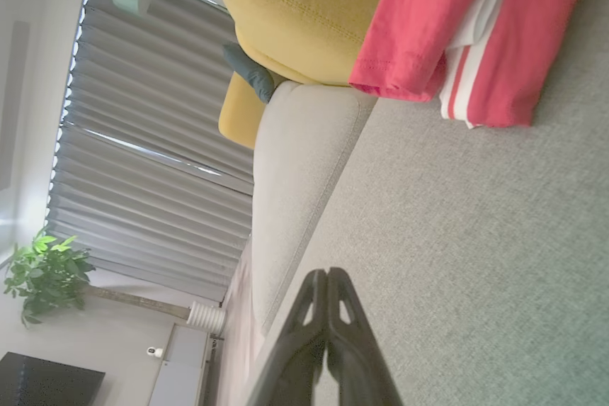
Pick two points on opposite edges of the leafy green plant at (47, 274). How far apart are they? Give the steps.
Physical size ≈ 69.5 cm
Opposite edges: (35, 237), (59, 308)
Apparent size = sqrt((59 - 35)^2 + (308 - 237)^2) = 75 px
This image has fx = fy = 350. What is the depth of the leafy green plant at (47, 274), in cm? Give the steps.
Depth = focal length * physical size / apparent size = 350 * 69.5 / 75 = 324.3 cm
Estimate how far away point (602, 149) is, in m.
0.133
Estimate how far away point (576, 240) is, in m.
0.133
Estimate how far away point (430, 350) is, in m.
0.181
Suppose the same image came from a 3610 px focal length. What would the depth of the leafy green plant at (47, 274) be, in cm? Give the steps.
Depth = focal length * physical size / apparent size = 3610 * 69.5 / 75 = 3345.3 cm
